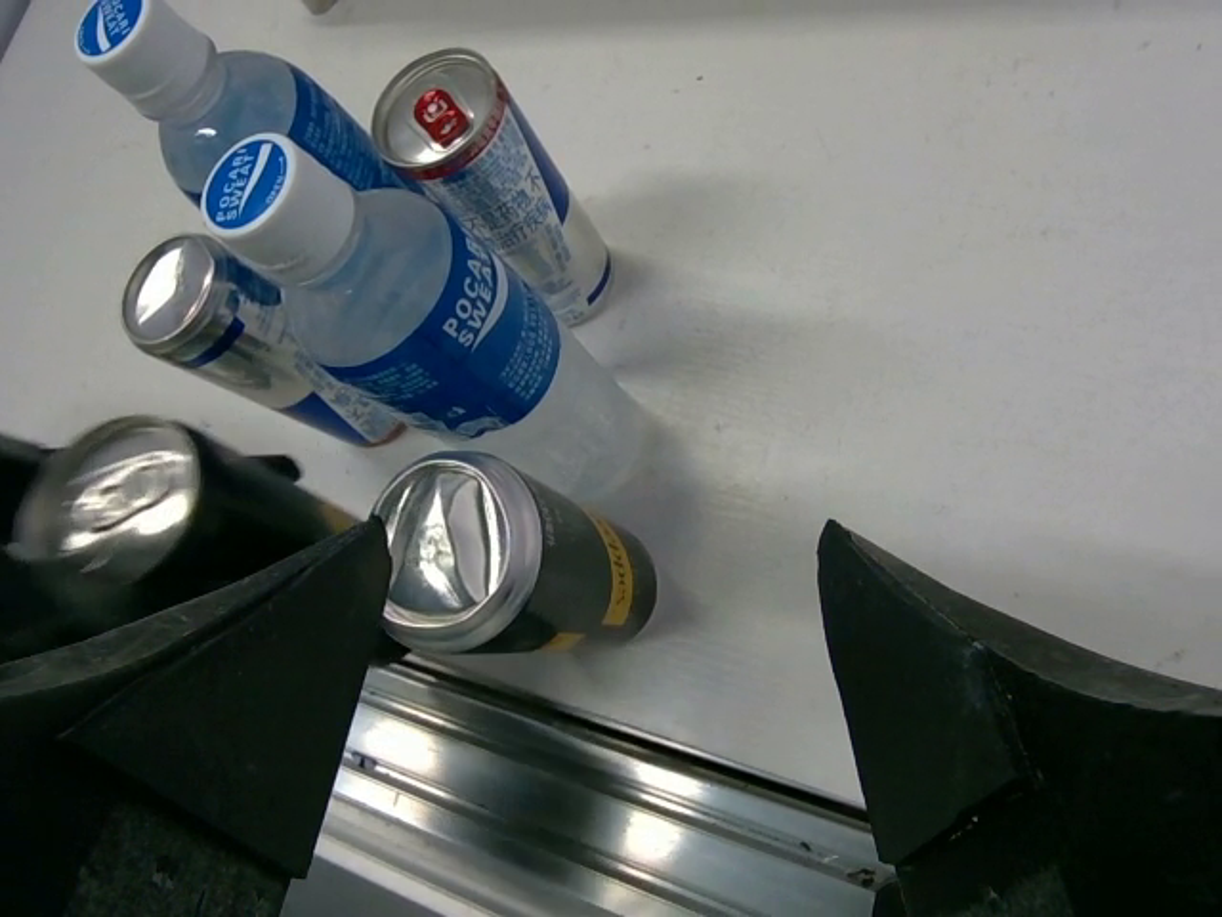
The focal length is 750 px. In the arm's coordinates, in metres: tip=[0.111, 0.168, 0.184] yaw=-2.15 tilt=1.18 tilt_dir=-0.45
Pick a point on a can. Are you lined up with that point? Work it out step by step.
Can: at (451, 128)
Going straight down, the gripper lands at: (755, 616)
Gap right in the image ~ -0.079 m
Gap up in the image ~ 0.162 m
Image right, in the arm's axes = (cos(yaw), sin(yaw)) = (cos(-2.15), sin(-2.15)) = (-0.547, -0.837)
Image up, in the arm's axes = (-sin(yaw), cos(yaw)) = (0.837, -0.547)
Move = gap right * image right + gap up * image up = -0.079 * (-0.547, -0.837) + 0.162 * (0.837, -0.547) = (0.179, -0.022) m
Target = tip + move = (0.111, 0.168) + (0.179, -0.022) = (0.290, 0.146) m
Distance to move = sqrt(0.179**2 + (-0.022)**2) = 0.180 m
Lined up (within 0.02 m)? 0.180 >= 0.02, so no
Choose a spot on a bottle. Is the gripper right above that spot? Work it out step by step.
Bottle: at (401, 304)
Going straight down, the gripper lands at: (755, 616)
Gap right in the image ~ -0.064 m
Gap up in the image ~ 0.073 m
Image right, in the arm's axes = (cos(yaw), sin(yaw)) = (cos(-2.15), sin(-2.15)) = (-0.547, -0.837)
Image up, in the arm's axes = (-sin(yaw), cos(yaw)) = (0.837, -0.547)
Move = gap right * image right + gap up * image up = -0.064 * (-0.547, -0.837) + 0.073 * (0.837, -0.547) = (0.096, 0.014) m
Target = tip + move = (0.111, 0.168) + (0.096, 0.014) = (0.207, 0.182) m
Distance to move = sqrt(0.096**2 + 0.014**2) = 0.097 m
Lined up (within 0.02 m)? 0.097 >= 0.02, so no
